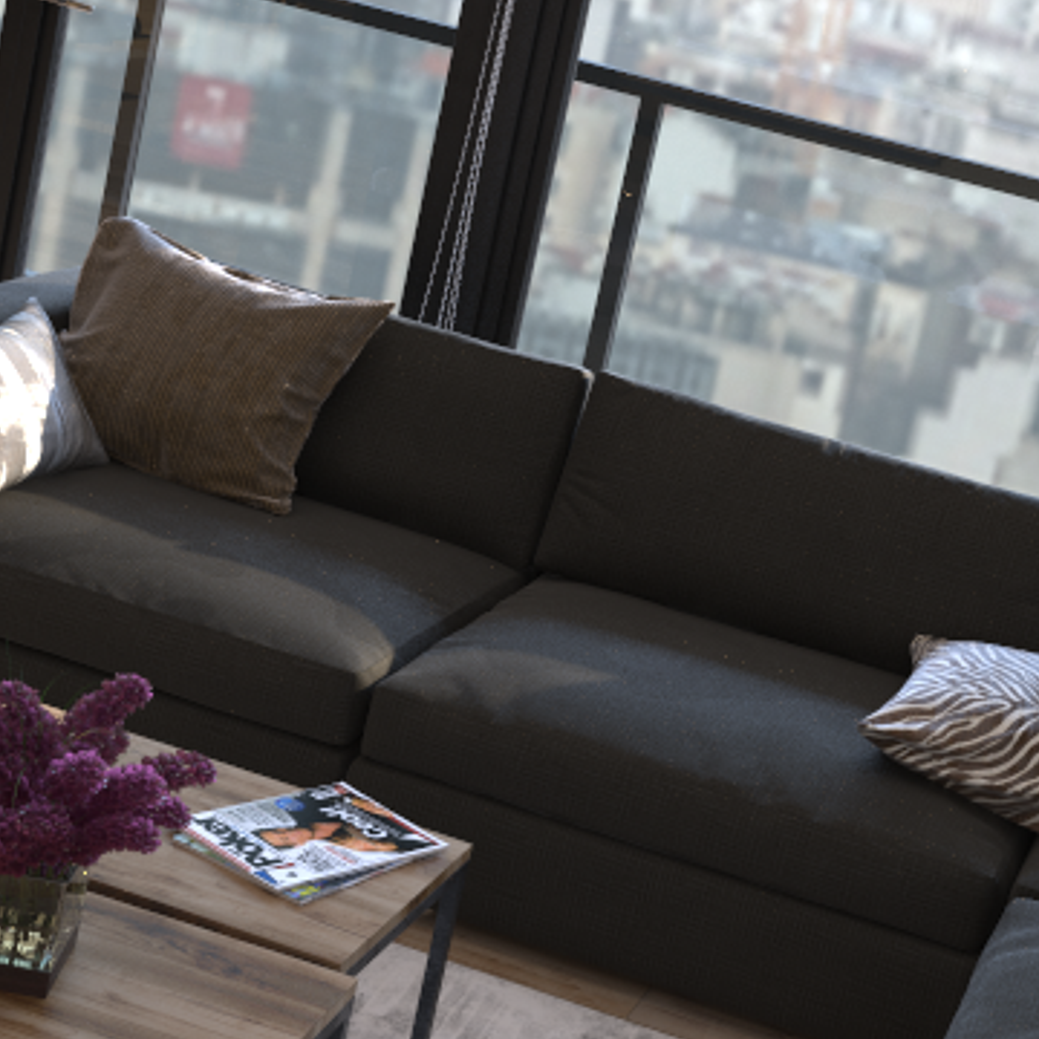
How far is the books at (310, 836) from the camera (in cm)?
310.1
